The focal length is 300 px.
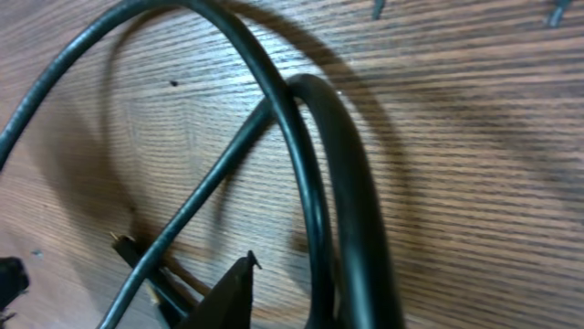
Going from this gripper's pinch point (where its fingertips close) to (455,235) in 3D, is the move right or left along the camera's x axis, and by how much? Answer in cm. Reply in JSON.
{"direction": "right", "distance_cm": 4.3}

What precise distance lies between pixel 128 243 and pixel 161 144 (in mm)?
62

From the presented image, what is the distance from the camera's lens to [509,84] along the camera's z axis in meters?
0.06

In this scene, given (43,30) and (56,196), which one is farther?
(56,196)

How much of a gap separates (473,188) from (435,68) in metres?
0.03

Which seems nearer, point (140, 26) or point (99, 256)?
point (140, 26)

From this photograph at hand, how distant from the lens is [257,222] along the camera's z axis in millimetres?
107

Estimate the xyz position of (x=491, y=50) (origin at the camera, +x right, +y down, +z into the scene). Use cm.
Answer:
(4.4, -2.4, 6.4)

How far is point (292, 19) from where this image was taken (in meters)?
0.08

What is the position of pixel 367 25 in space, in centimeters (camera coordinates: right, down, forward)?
(2.0, -3.5, 7.4)

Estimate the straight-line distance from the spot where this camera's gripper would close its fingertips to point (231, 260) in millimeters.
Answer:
33

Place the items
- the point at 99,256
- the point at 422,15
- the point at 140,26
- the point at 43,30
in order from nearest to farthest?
the point at 422,15
the point at 140,26
the point at 43,30
the point at 99,256

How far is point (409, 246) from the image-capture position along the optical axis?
8.3cm

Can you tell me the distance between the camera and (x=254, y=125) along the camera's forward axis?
0.309 ft

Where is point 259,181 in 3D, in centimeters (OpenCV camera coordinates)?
(-1.0, 0.6, 10.2)

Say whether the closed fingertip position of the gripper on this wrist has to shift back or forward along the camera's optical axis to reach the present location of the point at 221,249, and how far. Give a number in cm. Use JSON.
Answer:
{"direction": "forward", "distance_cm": 2.5}

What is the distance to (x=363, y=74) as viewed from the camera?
0.08 m

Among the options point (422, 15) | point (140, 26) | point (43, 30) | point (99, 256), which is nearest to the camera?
point (422, 15)

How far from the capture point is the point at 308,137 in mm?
76

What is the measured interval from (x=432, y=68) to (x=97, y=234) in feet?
0.60

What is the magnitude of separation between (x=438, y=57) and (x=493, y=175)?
0.03 meters

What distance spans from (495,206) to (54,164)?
214 mm

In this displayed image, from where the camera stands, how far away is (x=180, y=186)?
0.402ft

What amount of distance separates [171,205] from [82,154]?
0.07m

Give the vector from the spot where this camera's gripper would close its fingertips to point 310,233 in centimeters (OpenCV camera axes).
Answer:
(0.6, -1.7, -2.0)

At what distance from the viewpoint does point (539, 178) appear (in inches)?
2.55
